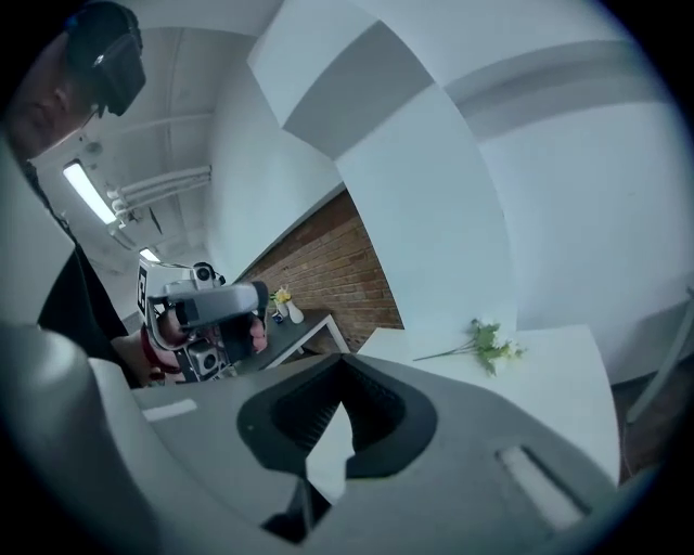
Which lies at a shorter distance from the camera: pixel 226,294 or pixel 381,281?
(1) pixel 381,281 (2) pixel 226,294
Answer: 2
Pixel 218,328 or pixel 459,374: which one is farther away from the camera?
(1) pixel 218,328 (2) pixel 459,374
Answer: 2
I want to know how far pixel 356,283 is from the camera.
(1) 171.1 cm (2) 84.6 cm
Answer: 2
